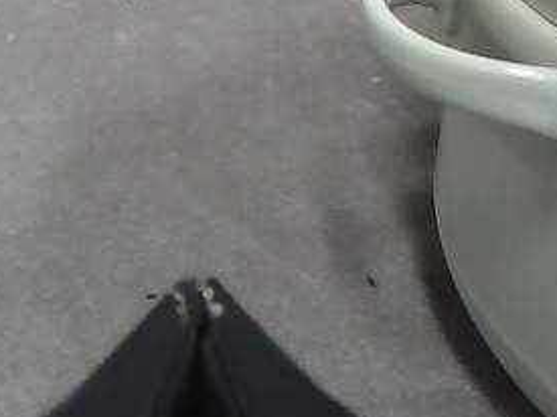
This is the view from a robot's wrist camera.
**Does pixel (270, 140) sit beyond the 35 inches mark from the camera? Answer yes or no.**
No.

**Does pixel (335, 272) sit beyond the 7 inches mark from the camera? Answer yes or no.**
Yes.

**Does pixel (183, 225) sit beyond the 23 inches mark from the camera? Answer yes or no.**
No.

